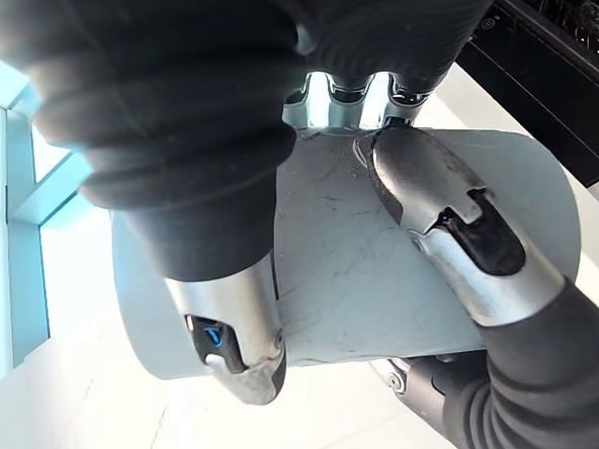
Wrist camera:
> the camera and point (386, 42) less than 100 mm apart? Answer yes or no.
Yes
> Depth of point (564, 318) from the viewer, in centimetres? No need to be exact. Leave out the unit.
8
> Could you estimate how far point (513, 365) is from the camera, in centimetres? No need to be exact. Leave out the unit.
9
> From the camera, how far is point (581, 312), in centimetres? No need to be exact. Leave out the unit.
9
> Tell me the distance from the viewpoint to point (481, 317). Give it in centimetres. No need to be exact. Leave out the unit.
8
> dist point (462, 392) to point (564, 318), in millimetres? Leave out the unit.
66
